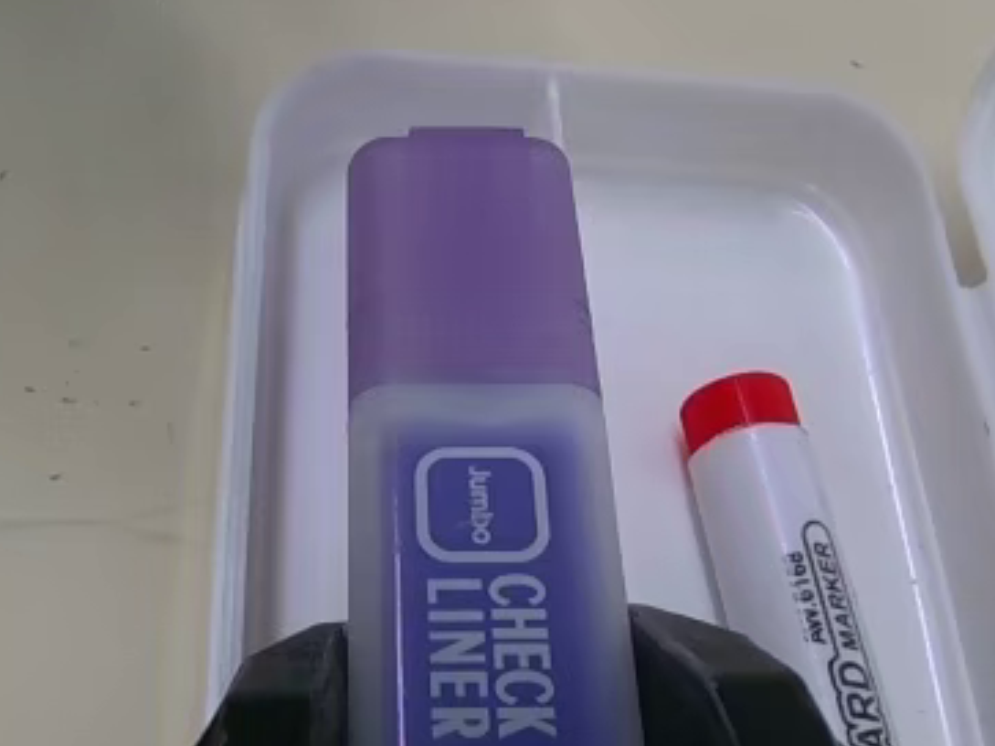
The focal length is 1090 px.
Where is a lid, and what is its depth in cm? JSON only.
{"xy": [467, 283], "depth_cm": 10.5}
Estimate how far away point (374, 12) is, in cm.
16.0
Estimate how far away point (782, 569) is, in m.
0.125
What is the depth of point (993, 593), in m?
0.130
